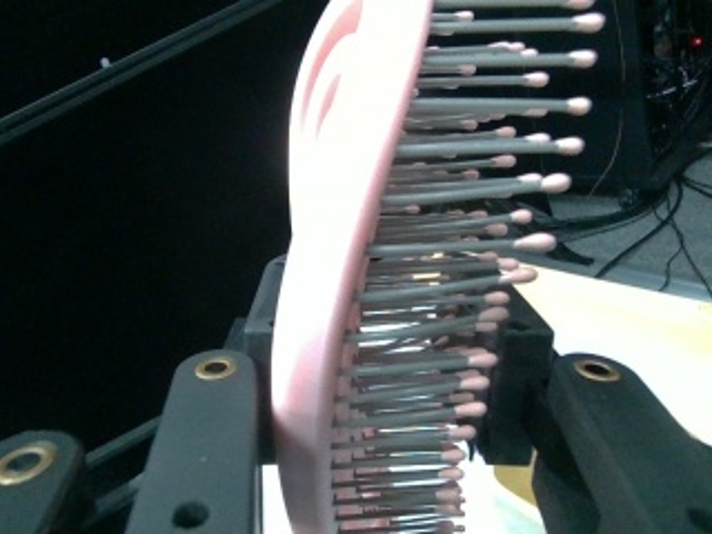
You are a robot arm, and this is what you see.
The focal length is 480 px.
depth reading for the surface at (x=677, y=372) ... 37.1 cm
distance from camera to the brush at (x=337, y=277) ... 6.5 cm
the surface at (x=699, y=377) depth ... 36.4 cm
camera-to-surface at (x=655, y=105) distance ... 145.3 cm
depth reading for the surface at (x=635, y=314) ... 45.0 cm
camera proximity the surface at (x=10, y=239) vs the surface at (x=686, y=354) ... the surface at (x=686, y=354)
